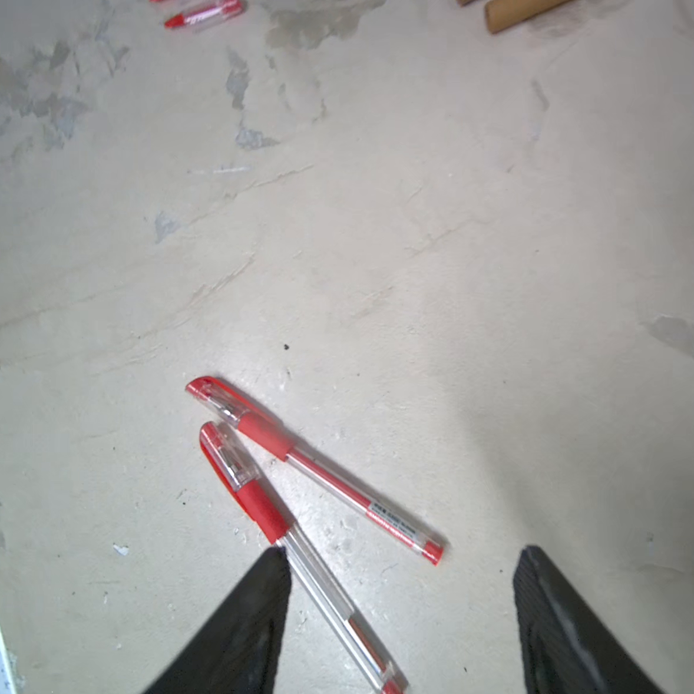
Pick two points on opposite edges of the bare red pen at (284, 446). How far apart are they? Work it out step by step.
Real size: about 14.7 cm
Edge pixels: (195, 379), (438, 562)
Apparent size = sqrt((438 - 195)^2 + (562 - 379)^2) = 304 px
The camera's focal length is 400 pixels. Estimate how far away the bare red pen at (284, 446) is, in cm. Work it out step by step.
Distance from the camera = focal length * real size / apparent size = 400 * 14.7 / 304 = 19.3 cm
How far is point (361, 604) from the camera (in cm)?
18.6
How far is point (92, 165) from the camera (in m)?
0.252
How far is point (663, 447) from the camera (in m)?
0.175
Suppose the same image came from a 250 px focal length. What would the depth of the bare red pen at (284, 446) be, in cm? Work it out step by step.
Distance from the camera = focal length * real size / apparent size = 250 * 14.7 / 304 = 12.1 cm
